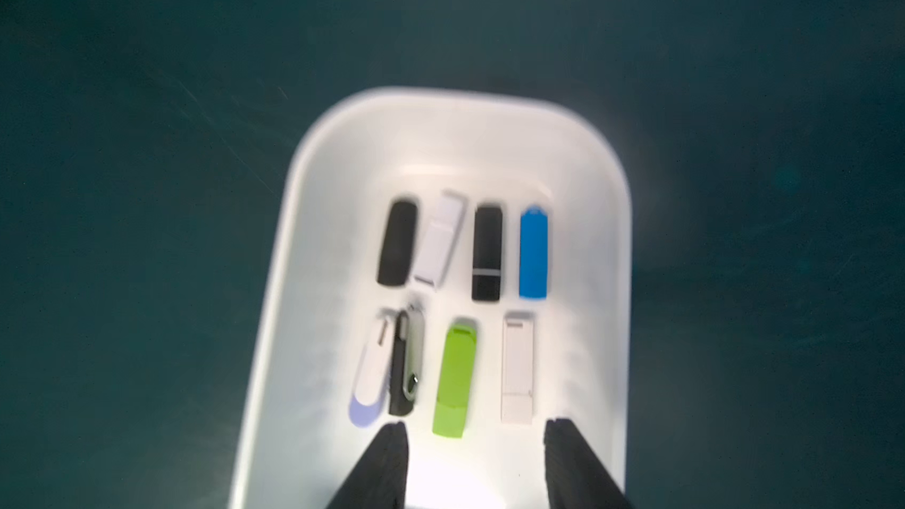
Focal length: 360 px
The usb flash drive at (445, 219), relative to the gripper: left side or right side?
Left

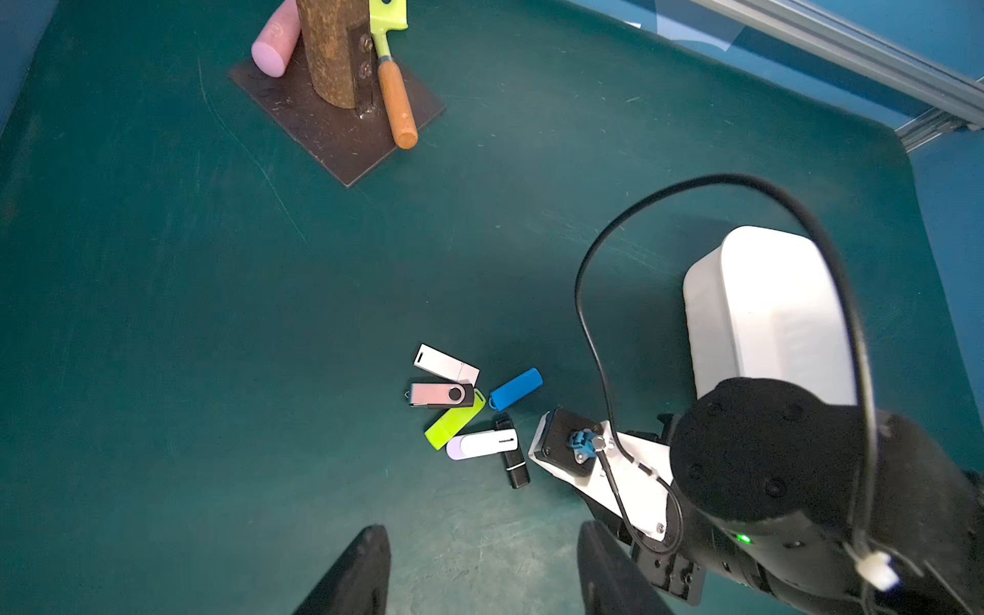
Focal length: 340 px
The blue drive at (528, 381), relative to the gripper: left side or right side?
Right

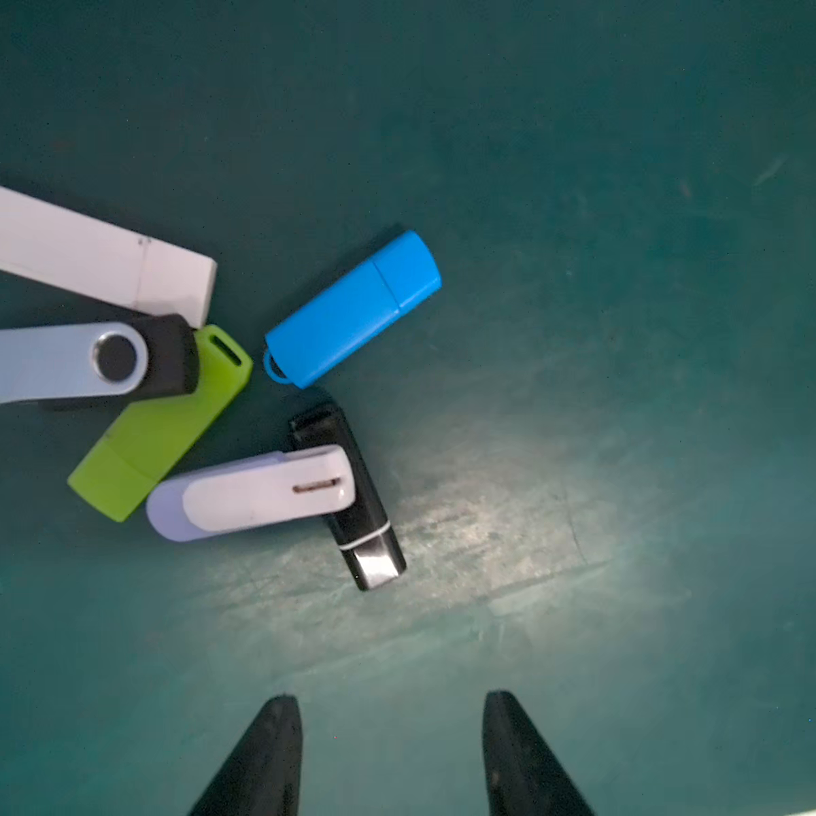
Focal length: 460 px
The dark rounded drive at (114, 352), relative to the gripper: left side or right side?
Left

